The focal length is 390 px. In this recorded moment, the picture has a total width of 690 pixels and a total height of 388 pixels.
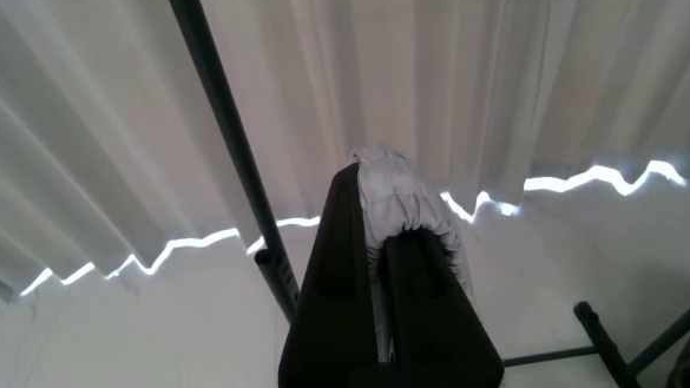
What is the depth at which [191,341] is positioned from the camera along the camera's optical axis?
3.981ft

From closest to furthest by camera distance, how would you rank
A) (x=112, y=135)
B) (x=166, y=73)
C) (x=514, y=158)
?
(x=166, y=73), (x=112, y=135), (x=514, y=158)

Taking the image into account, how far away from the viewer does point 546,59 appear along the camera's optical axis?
1.04m

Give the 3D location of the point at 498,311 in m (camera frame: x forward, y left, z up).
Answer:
(1.179, -0.466, -0.359)

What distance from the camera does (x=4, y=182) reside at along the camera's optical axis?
110.5 centimetres

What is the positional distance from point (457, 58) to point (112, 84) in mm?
932

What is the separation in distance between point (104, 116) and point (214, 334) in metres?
0.74

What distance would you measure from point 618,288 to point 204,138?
132.7cm

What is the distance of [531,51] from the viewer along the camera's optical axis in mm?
1043

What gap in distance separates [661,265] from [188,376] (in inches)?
58.84

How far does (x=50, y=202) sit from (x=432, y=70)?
123.8 centimetres

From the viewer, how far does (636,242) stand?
1.28 meters

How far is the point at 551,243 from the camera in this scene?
131.4cm

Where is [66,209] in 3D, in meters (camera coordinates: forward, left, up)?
(1.208, 0.904, -0.050)

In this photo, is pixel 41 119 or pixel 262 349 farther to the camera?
pixel 262 349

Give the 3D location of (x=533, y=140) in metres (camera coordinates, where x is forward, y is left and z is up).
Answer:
(1.216, -0.593, 0.167)

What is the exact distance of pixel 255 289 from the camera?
131.9cm

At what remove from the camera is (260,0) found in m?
0.90

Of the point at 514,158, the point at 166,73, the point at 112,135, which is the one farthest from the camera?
the point at 514,158

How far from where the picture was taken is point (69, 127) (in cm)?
103.2

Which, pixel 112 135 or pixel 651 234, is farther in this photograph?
pixel 651 234

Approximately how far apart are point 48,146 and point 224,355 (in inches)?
30.92
